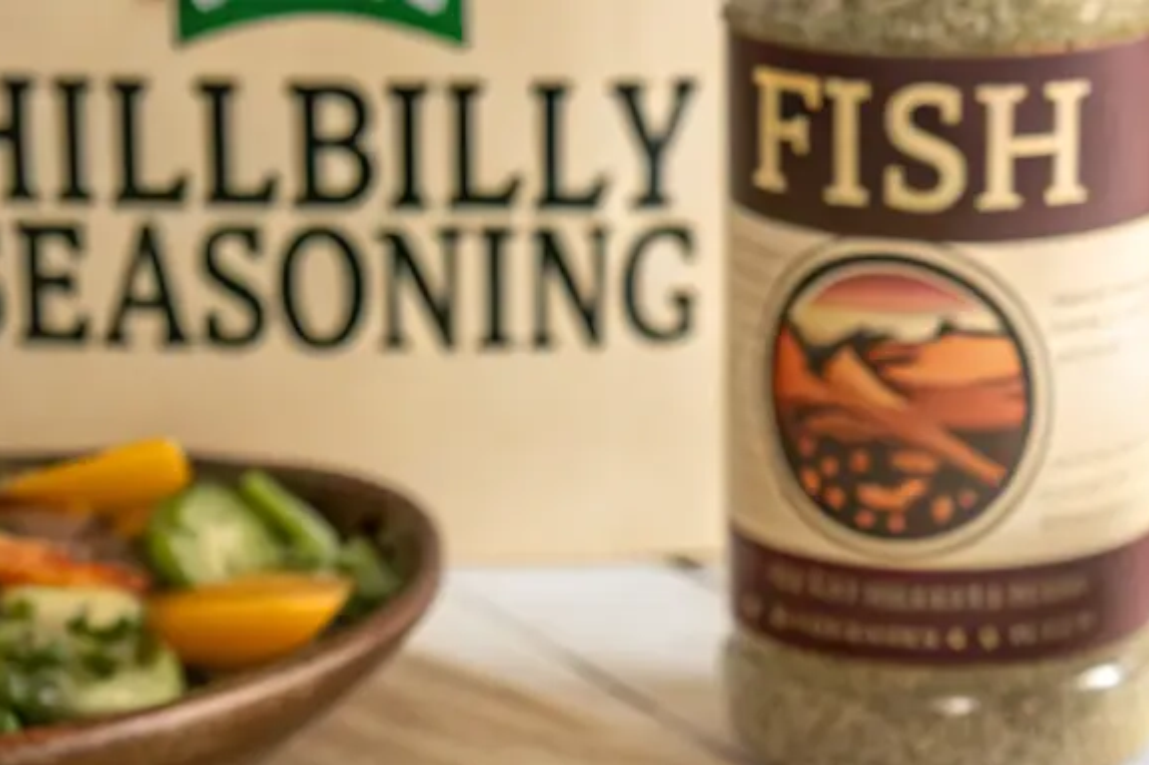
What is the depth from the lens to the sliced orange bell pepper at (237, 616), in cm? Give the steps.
Opposite edges: (154, 630), (351, 590)
Physical size across the line of sight ≈ 3.8 cm
Size in the image = √((351 − 154)² + (630 − 590)²) = 201 px
Focal length ≈ 5330 px
Distance from the camera = focal length × physical size / size in the image = 5330 × 3.8 / 201 = 100.8 cm
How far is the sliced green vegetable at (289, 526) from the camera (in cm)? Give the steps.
Opposite edges: (244, 471), (334, 568)
Physical size across the line of sight ≈ 2.6 cm
Size in the image = √((334 − 244)² + (568 − 471)²) = 132 px
Distance from the camera = focal length × physical size / size in the image = 5330 × 2.6 / 132 = 105.0 cm
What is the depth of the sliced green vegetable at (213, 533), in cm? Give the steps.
Opposite edges: (144, 545), (281, 545)
Physical size across the line of sight ≈ 2.6 cm
Size in the image = 281 − 144 = 137 px
Distance from the camera = focal length × physical size / size in the image = 5330 × 2.6 / 137 = 101.2 cm
